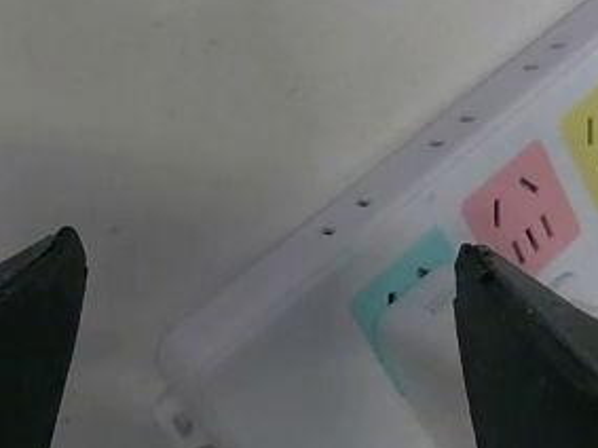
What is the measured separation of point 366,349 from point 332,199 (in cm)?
4.6

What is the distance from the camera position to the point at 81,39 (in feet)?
0.659

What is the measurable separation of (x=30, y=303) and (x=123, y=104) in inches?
3.71

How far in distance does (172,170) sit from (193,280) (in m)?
0.030

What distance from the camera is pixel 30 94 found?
19.7cm

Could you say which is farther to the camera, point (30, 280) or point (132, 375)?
point (132, 375)

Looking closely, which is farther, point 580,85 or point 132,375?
point 580,85

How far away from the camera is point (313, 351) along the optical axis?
0.210 meters

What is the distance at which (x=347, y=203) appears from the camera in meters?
0.233

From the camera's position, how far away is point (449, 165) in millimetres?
225

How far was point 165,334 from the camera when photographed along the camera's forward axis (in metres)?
0.221

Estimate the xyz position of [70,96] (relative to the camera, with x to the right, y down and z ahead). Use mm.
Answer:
(-56, -32, 201)

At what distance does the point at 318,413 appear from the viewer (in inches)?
8.33

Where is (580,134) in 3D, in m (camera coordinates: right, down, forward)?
(0.083, -0.027, 0.241)

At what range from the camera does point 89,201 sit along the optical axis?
207 mm

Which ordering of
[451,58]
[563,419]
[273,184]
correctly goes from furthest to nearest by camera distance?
1. [451,58]
2. [273,184]
3. [563,419]

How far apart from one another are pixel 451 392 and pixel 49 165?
113 millimetres
